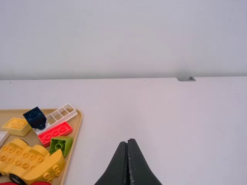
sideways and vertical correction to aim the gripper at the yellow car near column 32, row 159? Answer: It needs 16.1 centimeters left and 14.1 centimeters down.
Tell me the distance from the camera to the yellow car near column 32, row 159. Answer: About 25.5 centimeters.
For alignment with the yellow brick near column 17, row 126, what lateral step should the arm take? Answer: 24.0 centimeters left, more or less.
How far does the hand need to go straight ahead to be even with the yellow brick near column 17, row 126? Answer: About 19.2 centimeters.
